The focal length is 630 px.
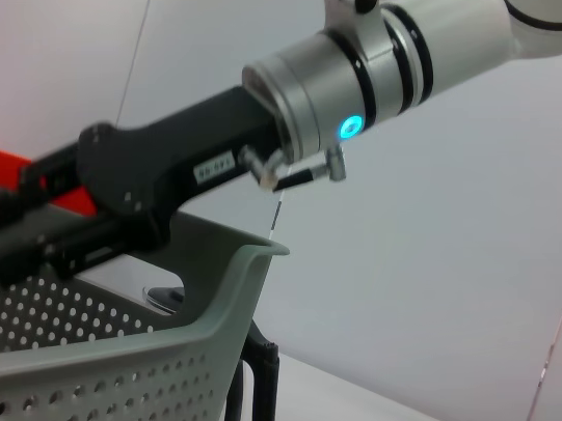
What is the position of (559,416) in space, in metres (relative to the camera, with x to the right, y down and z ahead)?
(0.329, 0.245, 0.765)

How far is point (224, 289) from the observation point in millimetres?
273

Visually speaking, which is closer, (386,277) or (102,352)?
(102,352)

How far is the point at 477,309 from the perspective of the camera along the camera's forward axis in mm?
808

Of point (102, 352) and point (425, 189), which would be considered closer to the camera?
point (102, 352)

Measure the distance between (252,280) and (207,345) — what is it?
3.7 cm

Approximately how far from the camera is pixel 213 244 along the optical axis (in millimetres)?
367

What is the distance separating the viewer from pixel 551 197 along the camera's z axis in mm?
787

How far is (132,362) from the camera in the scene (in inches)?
8.93

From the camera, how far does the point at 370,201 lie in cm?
87.0

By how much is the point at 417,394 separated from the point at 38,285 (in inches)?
22.33

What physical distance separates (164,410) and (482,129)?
66.4cm

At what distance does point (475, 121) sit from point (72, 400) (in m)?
0.72

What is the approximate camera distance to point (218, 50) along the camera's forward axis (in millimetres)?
840

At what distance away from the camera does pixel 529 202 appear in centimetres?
79.5

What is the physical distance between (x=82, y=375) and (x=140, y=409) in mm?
46

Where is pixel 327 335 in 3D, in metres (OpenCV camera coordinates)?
(0.065, 0.174, 0.880)

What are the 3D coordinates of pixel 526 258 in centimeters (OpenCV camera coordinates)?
(29.9, 5.9, 79.2)

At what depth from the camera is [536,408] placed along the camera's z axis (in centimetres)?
77.5

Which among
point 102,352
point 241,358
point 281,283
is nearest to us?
point 102,352

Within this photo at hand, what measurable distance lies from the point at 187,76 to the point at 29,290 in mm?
485

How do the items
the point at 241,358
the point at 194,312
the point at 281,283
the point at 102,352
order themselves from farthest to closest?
the point at 281,283, the point at 241,358, the point at 194,312, the point at 102,352

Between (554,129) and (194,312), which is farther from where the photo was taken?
(554,129)
